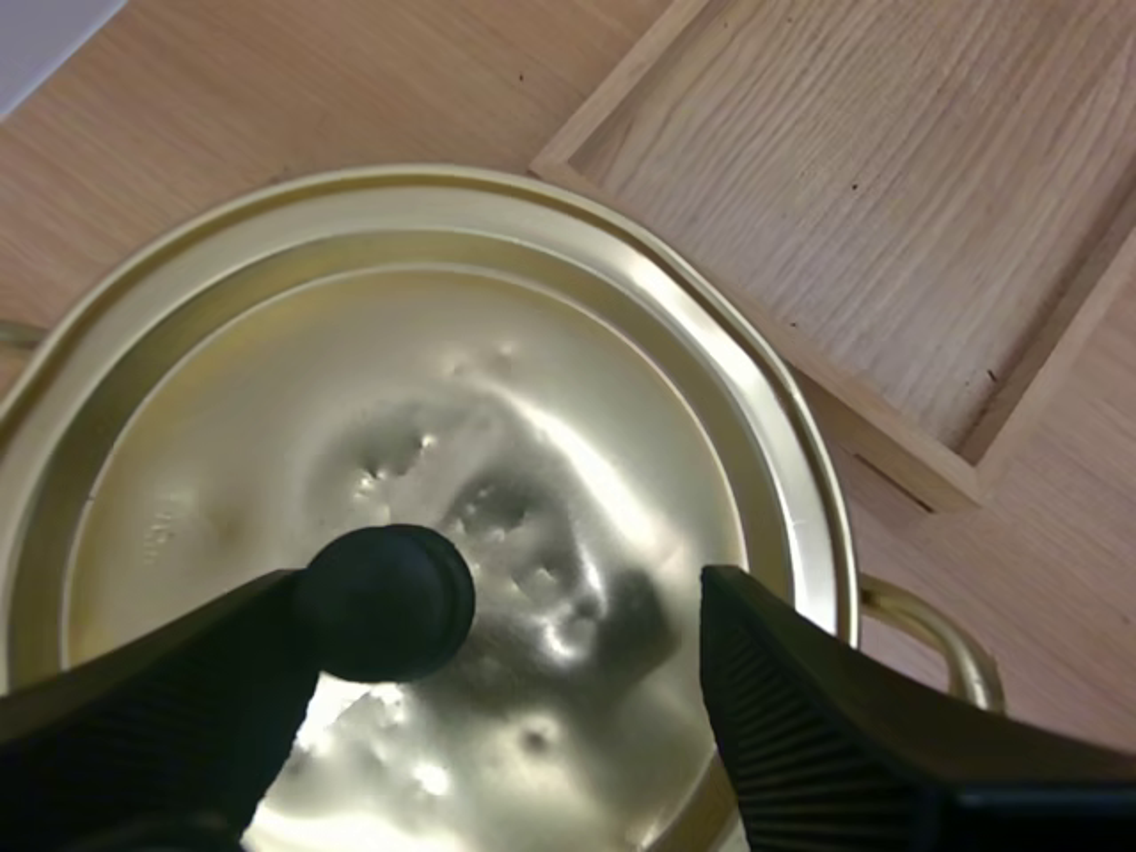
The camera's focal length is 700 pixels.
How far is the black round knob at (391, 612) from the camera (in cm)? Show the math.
Actual size ≈ 2.4 cm
Opposite edges: (353, 533), (422, 675)
Size in pixels = √((422 − 353)² + (675 − 533)²) = 158 px
Distance = focal length × actual size / size in pixels = 700 × 2.4 / 158 = 10.6 cm
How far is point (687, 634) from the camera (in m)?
0.134
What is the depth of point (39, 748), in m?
0.061
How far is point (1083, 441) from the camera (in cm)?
21.8
